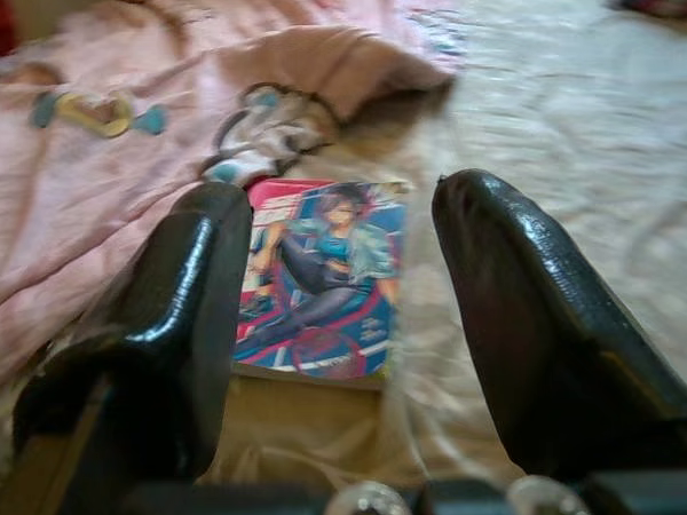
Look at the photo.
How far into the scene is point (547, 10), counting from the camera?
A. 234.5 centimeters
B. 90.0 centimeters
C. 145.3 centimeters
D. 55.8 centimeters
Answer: B. 90.0 centimeters
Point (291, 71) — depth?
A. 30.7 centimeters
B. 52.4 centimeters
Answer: B. 52.4 centimeters
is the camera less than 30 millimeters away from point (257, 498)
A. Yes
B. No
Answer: B. No
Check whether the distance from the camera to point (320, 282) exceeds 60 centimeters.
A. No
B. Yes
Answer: A. No
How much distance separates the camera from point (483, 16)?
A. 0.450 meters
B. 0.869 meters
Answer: B. 0.869 meters
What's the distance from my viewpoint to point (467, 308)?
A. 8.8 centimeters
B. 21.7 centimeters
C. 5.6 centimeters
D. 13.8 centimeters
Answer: A. 8.8 centimeters
